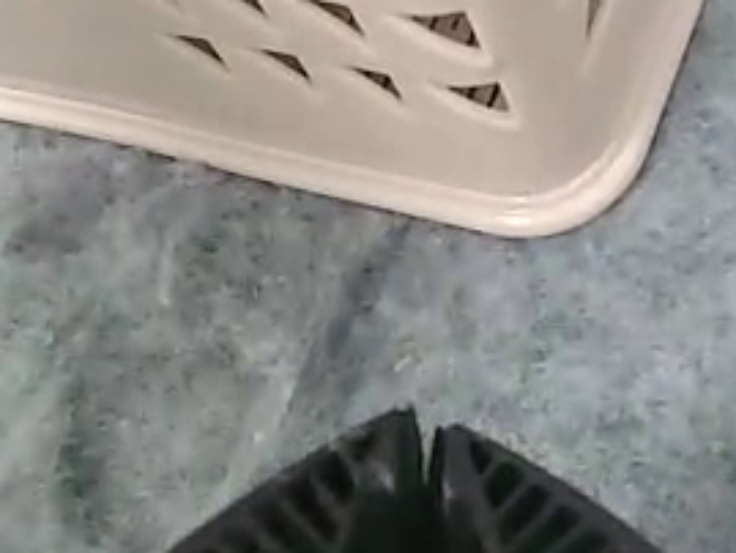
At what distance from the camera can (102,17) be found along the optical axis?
196 mm

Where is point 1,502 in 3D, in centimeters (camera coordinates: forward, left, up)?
(20.8, 5.8, -3.6)

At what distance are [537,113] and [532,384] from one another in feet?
0.137

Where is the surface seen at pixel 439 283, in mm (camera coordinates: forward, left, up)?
(199, -11, -1)

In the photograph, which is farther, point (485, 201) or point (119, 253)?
point (119, 253)

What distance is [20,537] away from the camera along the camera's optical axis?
0.204 meters

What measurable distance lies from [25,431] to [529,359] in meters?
0.086

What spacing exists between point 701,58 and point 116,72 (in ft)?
0.323

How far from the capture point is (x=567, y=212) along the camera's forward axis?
191mm

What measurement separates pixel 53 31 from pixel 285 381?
6.9 centimetres

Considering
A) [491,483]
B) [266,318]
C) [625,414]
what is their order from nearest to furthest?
[491,483], [625,414], [266,318]

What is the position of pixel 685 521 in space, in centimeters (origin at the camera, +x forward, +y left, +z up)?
(16.9, -4.4, -3.4)

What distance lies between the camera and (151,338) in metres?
0.213

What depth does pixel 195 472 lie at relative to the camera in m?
0.199

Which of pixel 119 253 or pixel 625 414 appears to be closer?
pixel 625 414

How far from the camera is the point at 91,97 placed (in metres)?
0.229

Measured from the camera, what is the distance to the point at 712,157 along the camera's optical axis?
0.191 metres

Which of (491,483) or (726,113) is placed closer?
(491,483)

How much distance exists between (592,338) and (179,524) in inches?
2.74

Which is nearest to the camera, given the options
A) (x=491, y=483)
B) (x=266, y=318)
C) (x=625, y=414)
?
(x=491, y=483)

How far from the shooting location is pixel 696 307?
0.595 ft

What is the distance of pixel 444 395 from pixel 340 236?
3.5 centimetres

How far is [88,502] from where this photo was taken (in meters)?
0.203
